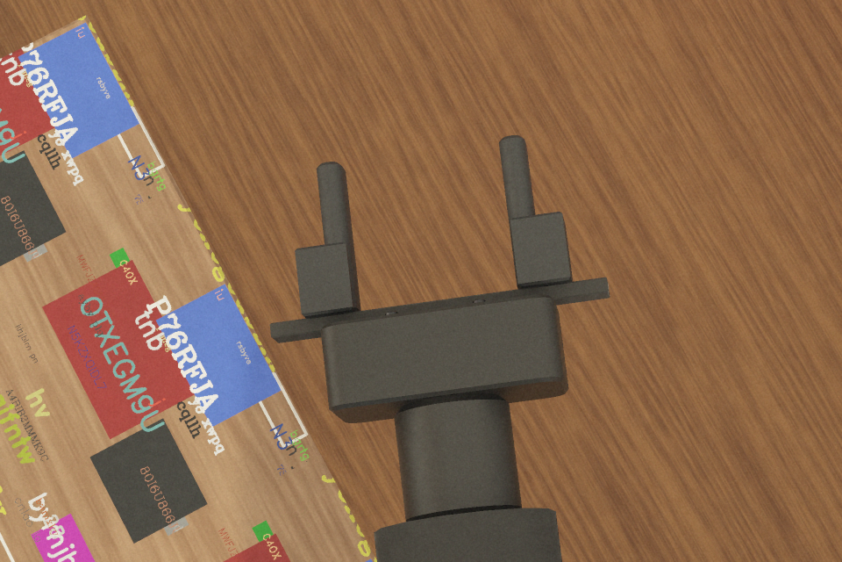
Query: Need depth of the point at <430, 295> from the camera. Report lengths in mm.
Result: ~2025 mm.
Query: how far between the point at <309, 321> and the point at <246, 437>
Report lengths in mm.
Result: ~268 mm.
Query: The point at <289, 29> is it farther from camera than the point at <246, 437>? Yes or no?
Result: Yes.
Query: How much larger is the depth of the point at <51, 359> than that of the point at <534, 228>, in mm?
Result: ~274 mm.
